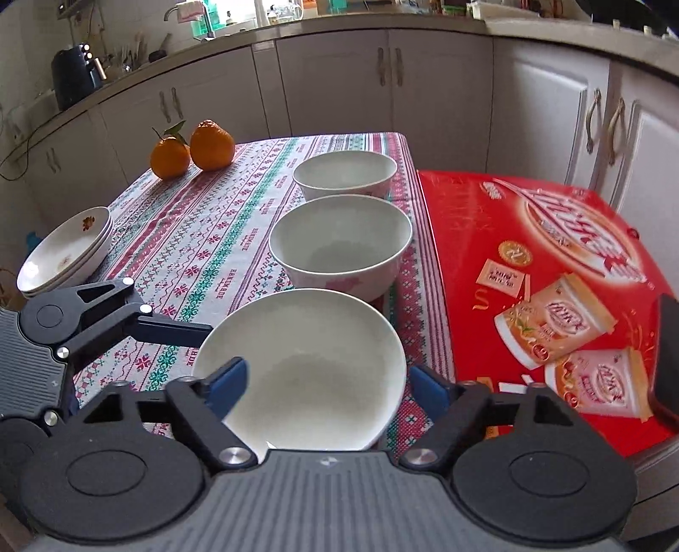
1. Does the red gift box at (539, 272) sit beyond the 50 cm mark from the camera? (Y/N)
N
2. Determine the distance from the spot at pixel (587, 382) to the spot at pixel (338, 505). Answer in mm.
About 251 mm apart.
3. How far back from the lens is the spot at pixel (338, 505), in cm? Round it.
The depth is 4 cm.
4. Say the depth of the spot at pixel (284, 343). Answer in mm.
Roughly 178 mm from the viewpoint.
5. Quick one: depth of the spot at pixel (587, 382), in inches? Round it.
Approximately 7 in.
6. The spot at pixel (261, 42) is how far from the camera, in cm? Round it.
Its depth is about 82 cm.
